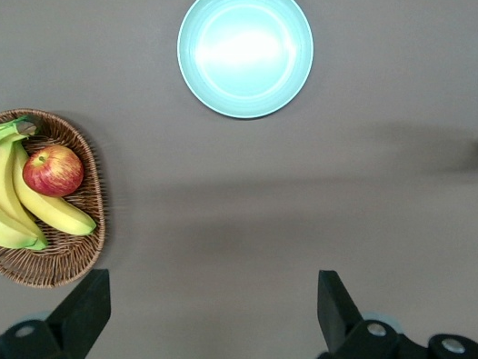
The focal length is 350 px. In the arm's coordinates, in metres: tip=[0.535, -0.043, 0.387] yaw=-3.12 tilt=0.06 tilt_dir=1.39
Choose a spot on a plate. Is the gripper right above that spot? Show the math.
Plate: at (245, 40)
Going straight down, the gripper lands at: (233, 148)
Offset right in the picture ≈ 0.022 m
Offset up in the picture ≈ 0.164 m
Picture right, in the arm's axes = (cos(yaw), sin(yaw)) = (cos(-3.12), sin(-3.12)) = (-1.000, -0.022)
Picture up, in the arm's axes = (-sin(yaw), cos(yaw)) = (0.022, -1.000)
Move = offset right × picture right + offset up × picture up = 0.022 × (-1.000, -0.022) + 0.164 × (0.022, -1.000) = (-0.018, -0.164) m
New position = tip + move = (0.535, -0.043) + (-0.018, -0.164) = (0.517, -0.207) m
Distance to move = √((-0.018)² + (-0.164)²) = 0.165 m
Lined up (within 0.02 m)? 0.165 ≥ 0.02, so no
